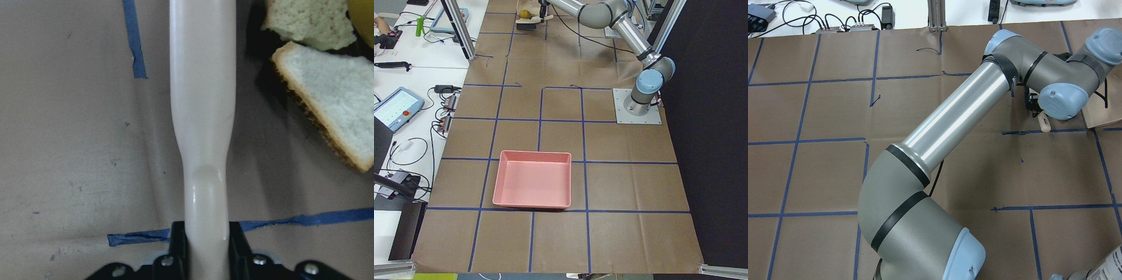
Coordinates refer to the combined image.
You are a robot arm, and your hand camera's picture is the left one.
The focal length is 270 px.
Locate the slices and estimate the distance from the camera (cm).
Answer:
(333, 111), 19.3 cm

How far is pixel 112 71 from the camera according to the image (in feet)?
0.757

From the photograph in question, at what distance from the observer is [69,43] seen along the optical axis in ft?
0.769

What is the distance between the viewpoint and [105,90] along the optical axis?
0.763 ft

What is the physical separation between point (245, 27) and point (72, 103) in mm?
159

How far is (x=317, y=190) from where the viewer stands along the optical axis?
8.48 inches

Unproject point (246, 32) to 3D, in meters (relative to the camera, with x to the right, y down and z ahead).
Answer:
(0.046, -0.086, 0.215)

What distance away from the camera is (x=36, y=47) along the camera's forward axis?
0.782 ft

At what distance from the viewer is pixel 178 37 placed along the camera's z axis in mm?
145

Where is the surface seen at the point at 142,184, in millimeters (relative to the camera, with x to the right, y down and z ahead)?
(-40, 38, 234)

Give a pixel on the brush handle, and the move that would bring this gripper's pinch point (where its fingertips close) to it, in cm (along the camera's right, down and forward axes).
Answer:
[204, 116], offset (-0.4, -7.0, -2.1)

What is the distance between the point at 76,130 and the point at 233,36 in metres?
0.160

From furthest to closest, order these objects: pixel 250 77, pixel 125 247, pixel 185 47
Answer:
pixel 125 247 → pixel 250 77 → pixel 185 47

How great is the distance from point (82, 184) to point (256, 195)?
0.495ft

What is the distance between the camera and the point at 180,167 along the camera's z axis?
0.229 meters

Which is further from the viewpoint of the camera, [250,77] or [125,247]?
[125,247]

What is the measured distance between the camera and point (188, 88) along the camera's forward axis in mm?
141

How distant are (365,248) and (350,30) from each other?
167 mm
